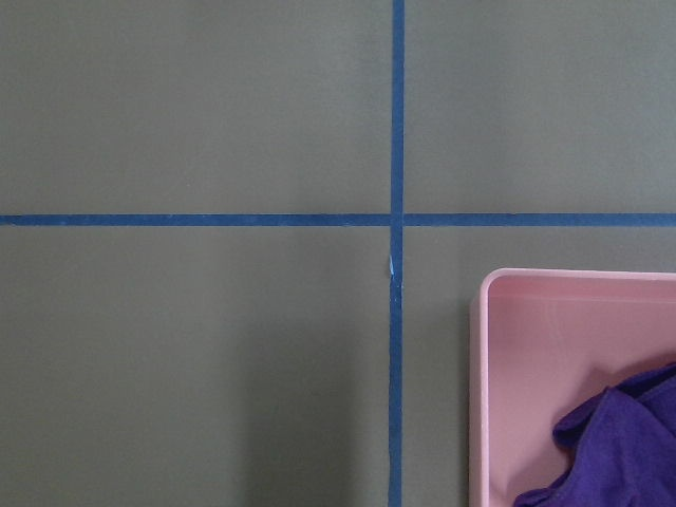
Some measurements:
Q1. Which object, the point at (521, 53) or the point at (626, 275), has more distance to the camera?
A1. point at (521, 53)

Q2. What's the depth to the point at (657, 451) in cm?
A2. 32.9

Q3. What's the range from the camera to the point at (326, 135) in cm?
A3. 41.3

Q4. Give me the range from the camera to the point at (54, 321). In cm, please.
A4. 41.8

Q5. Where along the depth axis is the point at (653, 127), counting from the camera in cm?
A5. 38.4

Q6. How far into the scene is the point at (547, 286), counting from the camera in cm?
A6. 35.6

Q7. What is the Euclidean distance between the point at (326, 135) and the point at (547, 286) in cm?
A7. 21.2

